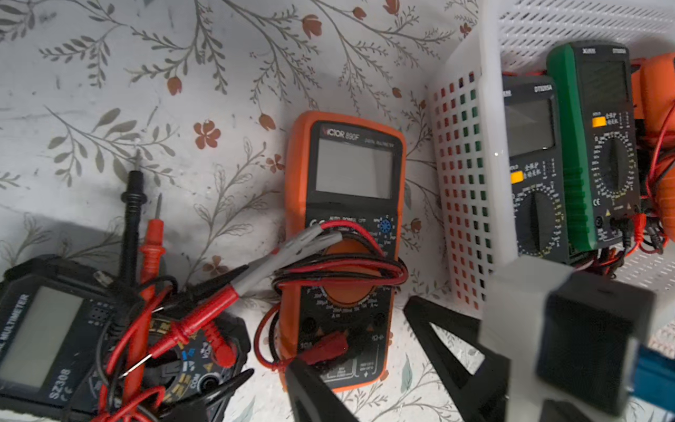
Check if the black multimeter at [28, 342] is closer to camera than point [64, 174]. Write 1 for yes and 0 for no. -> 1
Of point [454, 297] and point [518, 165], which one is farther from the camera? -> point [454, 297]
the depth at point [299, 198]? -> 22.2 centimetres
